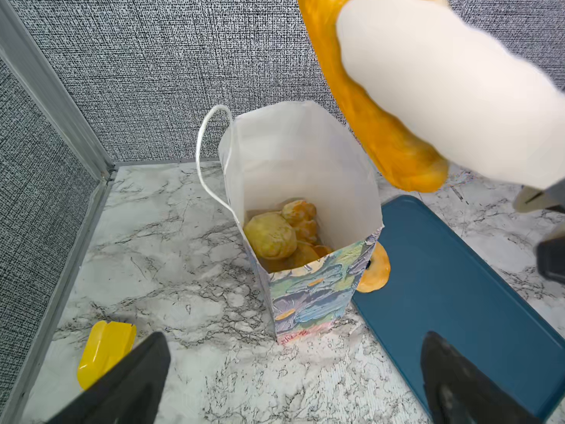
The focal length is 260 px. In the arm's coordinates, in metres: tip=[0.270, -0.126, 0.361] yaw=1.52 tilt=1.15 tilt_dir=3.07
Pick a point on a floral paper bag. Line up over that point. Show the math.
Floral paper bag: at (311, 298)
Going straight down, the gripper lands at: (276, 405)
Offset right in the image ≈ 0.035 m
Offset up in the image ≈ 0.083 m
Image right, in the arm's axes = (cos(yaw), sin(yaw)) = (cos(1.52), sin(1.52)) = (0.051, 0.999)
Image up, in the arm's axes = (-sin(yaw), cos(yaw)) = (-0.999, 0.051)
Move = offset right × image right + offset up × image up = 0.035 × (0.051, 0.999) + 0.083 × (-0.999, 0.051) = (-0.081, 0.039) m
Target = tip + move = (0.270, -0.126) + (-0.081, 0.039) = (0.189, -0.087) m
Length of the move = √((-0.081)² + 0.039²) = 0.090 m
Lined up before moving (within 0.02 m)? 0.090 ≥ 0.02, so no
